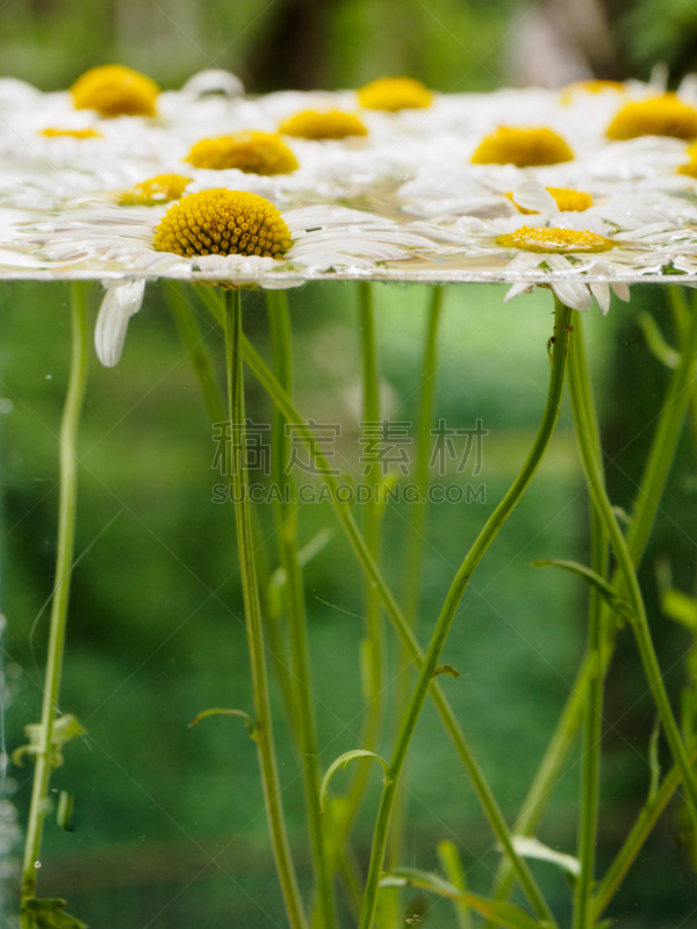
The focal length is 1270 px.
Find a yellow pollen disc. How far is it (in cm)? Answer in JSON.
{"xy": [223, 225], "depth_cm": 16.9}
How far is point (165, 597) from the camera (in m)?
0.198
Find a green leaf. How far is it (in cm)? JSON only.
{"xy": [591, 581], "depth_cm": 18.1}
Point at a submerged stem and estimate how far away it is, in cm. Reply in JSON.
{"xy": [58, 583], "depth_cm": 19.4}
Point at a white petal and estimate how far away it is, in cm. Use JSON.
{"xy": [116, 318], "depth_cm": 17.5}
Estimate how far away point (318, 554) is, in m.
0.200
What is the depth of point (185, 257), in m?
0.168
